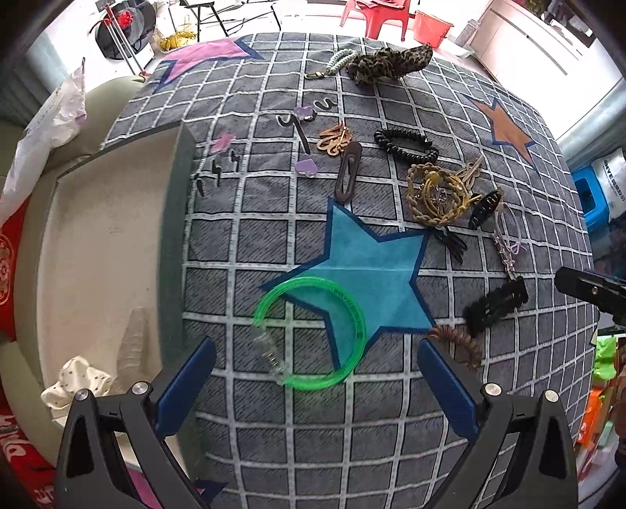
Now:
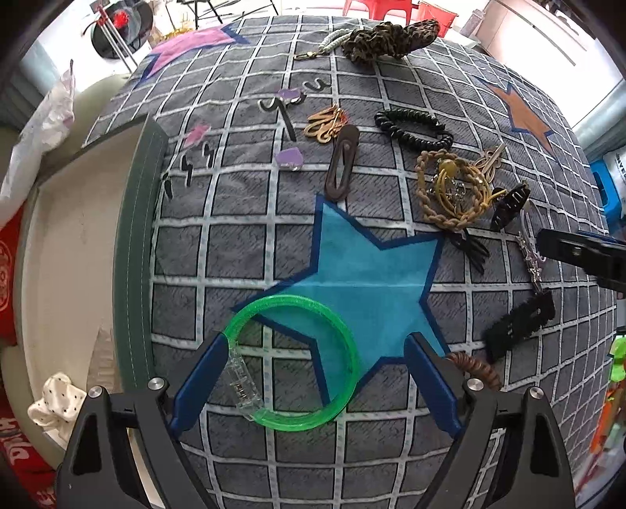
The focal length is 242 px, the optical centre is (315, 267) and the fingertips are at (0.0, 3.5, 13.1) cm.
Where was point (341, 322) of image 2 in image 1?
[349, 298]
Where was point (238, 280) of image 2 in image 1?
[265, 264]
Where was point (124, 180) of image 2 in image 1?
[160, 178]
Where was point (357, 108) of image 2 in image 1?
[359, 126]
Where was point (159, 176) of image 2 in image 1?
[190, 176]
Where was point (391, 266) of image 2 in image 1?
[387, 254]
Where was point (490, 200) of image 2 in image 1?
[467, 203]
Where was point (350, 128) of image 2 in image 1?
[354, 144]
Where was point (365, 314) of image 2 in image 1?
[368, 291]
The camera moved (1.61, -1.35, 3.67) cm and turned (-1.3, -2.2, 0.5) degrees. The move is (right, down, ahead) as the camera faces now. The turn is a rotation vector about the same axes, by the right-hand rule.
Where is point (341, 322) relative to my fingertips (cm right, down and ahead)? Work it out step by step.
In image 1: (349, 298)
Lens distortion: small
With the camera's turn undone = (349, 298) rotated by (1.3, 2.2, -0.5) degrees = (359, 292)
Shift in y = 292 - 322 = -30 px
Pixels from centre = 292 - 267 = 25 px
Depth = (focal length · move down - pixels from centre · move ahead) / shift = (242 · (-1.35) - 25 · 3.67) / (-30) = (-326.7 - 91.75) / (-30) = -418.45 / (-30) = 13.9 cm
Right of the camera = (x - centre x) · depth / focal length = (341 - 315) · 13.9 / 242 = 1.5 cm
Down from the camera = (y - centre y) · depth / focal length = (322 - 267) · 13.9 / 242 = 3.2 cm
Offset = (right, down, depth) - fingertips = (1.5, 3.2, 13.9) - (0.0, 3.5, 13.1) = (1.5, -0.3, 0.8) cm
Would the fingertips close on that exact spot? maybe
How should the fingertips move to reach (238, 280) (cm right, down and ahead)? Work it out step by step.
In image 1: (265, 264)
Lens distortion: small
With the camera's turn undone = (265, 264) rotated by (1.3, 2.2, -0.5) degrees = (275, 259)
Shift in x = 275 - 238 = 37 px
Pixels from centre = 275 - 315 = -40 px
Depth = (focal length · move right - pixels from centre · move ahead) / shift = (242 · 1.61 - (-40) · 3.67) / 37 = (389.62 - (-146.8)) / 37 = 536.42 / 37 = 14.5 cm
Right of the camera ≈ -4.8 cm
Down from the camera ≈ 0.8 cm
Offset = (right, down, depth) - fingertips = (-4.8, 0.8, 14.5) - (0.0, 3.5, 13.1) = (-4.8, -2.7, 1.4) cm
Would the fingertips close on that exact spot? no
